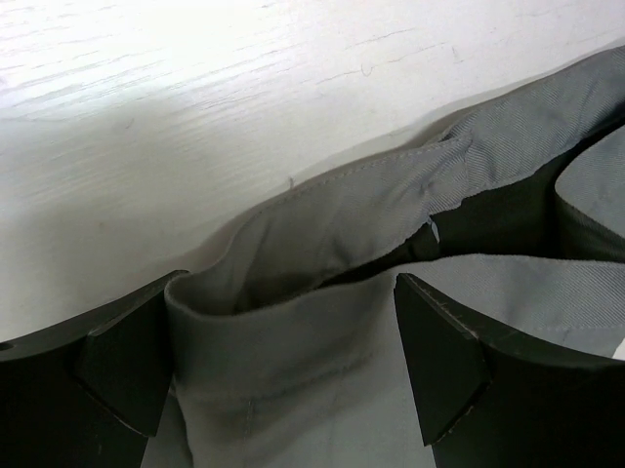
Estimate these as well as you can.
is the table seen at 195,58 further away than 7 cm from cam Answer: Yes
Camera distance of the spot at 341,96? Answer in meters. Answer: 0.158 m
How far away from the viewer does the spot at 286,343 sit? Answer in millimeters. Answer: 144 mm
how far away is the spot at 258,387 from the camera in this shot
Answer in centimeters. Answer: 14.4 cm
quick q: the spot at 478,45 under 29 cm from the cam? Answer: Yes
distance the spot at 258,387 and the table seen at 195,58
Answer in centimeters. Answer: 12.1 cm
